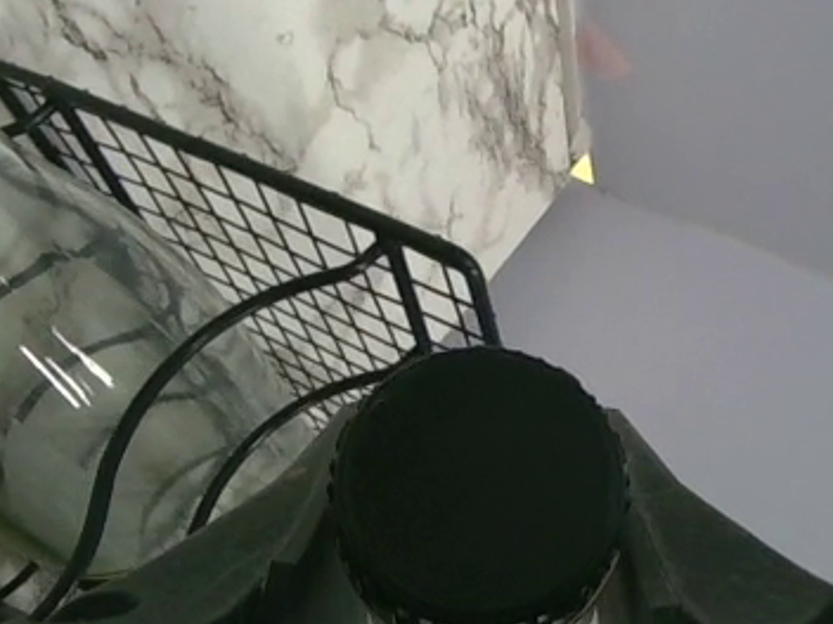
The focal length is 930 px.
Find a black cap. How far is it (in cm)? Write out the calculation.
Position in the image: (481, 495)
Edges: (332, 501), (625, 501)
Apparent size = 625 − 332 = 293 px
Actual size ≈ 3.2 cm
Depth = focal length × actual size / apparent size = 930 × 3.2 / 293 = 10.2 cm
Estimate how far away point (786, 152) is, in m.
0.503
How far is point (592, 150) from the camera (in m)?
0.589
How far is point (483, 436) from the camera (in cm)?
10.6
